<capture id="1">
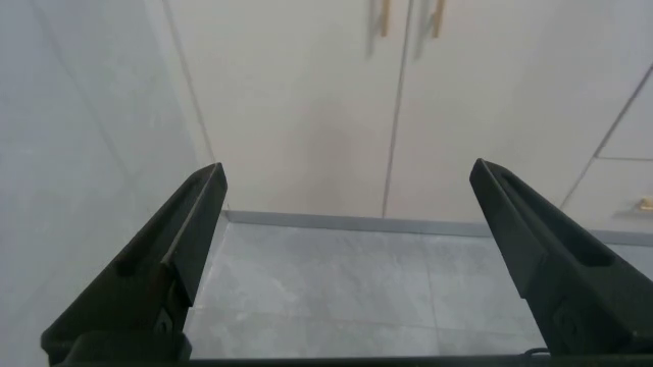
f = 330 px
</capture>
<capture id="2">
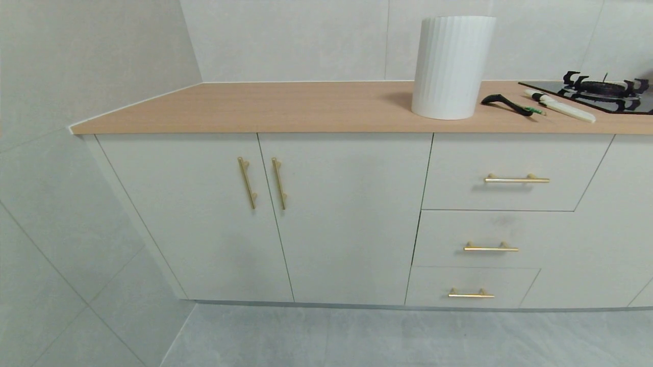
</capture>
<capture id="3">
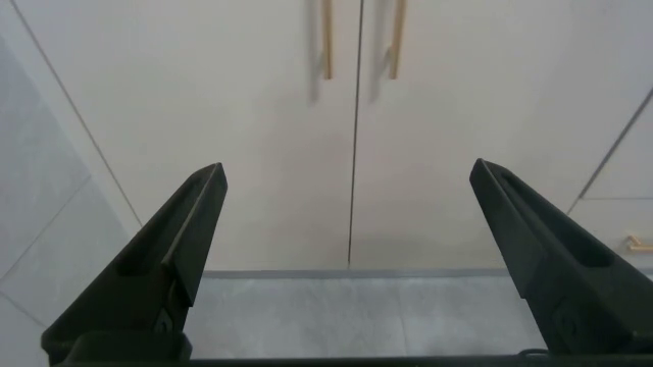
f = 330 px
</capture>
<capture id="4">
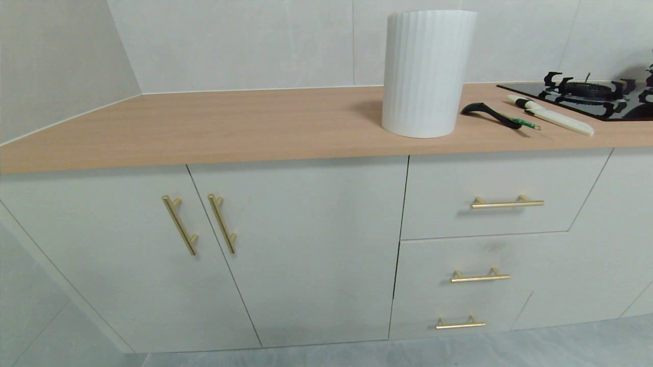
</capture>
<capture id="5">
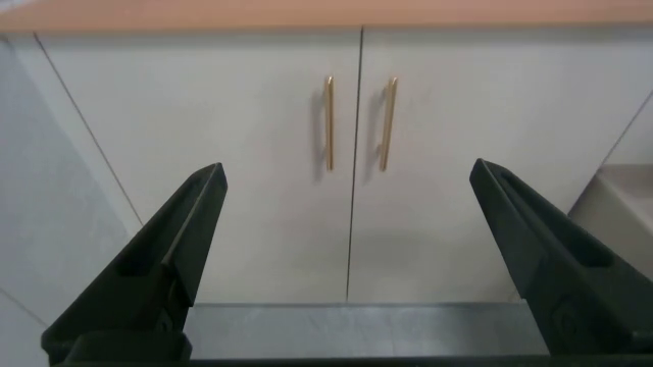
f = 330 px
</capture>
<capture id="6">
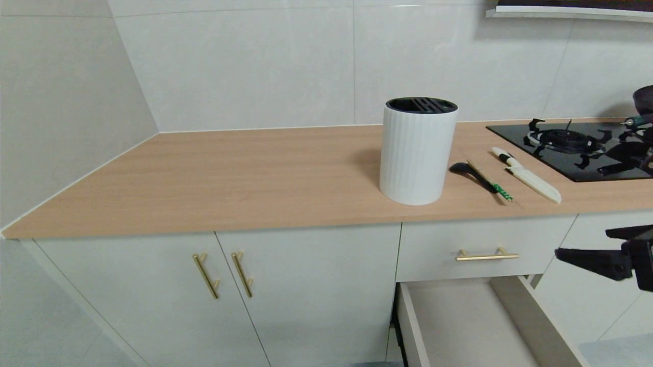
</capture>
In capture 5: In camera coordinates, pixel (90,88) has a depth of four hundred thirty-one millimetres.
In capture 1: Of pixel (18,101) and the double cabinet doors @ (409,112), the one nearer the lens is pixel (18,101).
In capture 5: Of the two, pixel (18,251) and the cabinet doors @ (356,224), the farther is the cabinet doors @ (356,224).
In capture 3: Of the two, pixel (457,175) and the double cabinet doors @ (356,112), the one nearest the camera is the double cabinet doors @ (356,112).
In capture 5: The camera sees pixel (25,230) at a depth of four hundred twenty-one millimetres.
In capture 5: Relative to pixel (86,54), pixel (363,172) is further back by one hundred thirty-one millimetres.
